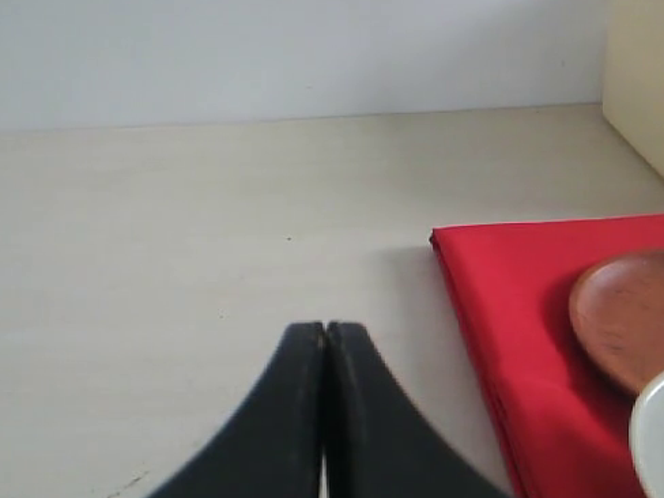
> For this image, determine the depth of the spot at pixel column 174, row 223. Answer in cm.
51.6 cm.
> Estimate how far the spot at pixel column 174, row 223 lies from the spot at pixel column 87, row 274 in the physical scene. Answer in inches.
3.1 in.
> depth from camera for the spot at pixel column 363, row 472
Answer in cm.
7.4 cm.
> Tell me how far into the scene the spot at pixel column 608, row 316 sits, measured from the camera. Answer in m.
0.371 m.
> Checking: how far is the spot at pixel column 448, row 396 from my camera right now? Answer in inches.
14.2 in.
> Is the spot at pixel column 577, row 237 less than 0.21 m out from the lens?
No.
